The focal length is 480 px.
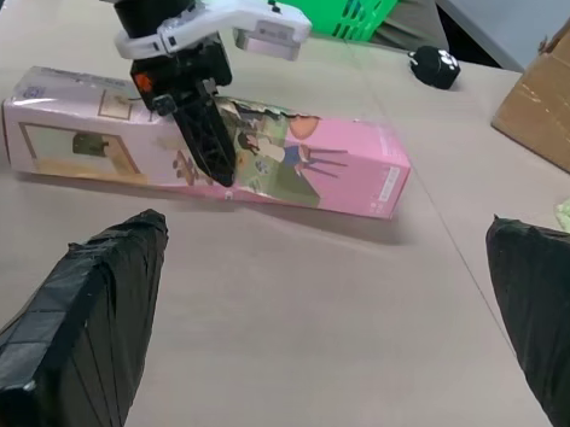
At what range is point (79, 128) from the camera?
290 mm

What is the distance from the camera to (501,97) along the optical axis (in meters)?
0.630

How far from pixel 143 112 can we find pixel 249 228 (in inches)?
4.09

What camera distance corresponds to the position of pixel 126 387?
0.077m

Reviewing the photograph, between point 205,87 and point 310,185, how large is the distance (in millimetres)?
104

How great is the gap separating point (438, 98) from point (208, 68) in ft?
1.248

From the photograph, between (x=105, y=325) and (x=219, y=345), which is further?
(x=219, y=345)

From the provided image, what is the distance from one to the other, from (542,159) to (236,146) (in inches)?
15.41

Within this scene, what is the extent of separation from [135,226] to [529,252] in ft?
0.234

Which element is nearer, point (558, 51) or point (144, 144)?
point (144, 144)

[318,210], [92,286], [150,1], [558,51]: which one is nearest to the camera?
[92,286]

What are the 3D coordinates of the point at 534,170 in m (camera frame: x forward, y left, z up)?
(0.518, -0.271, 0.046)

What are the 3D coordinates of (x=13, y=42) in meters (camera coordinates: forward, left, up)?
(0.411, 0.241, 0.152)

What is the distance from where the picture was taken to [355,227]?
36.2cm

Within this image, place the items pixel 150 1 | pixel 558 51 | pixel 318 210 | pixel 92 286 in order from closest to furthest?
pixel 92 286 < pixel 150 1 < pixel 318 210 < pixel 558 51

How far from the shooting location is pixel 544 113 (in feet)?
1.724

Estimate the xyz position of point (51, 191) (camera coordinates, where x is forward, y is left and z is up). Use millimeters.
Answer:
(301, 149, 14)

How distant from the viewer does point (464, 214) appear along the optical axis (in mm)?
418

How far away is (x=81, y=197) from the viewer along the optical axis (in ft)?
1.002

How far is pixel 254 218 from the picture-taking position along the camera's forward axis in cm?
33.7

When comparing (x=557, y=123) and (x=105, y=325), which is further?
(x=557, y=123)

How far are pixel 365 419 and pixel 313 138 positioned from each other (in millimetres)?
177

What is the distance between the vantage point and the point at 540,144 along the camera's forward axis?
0.537 metres
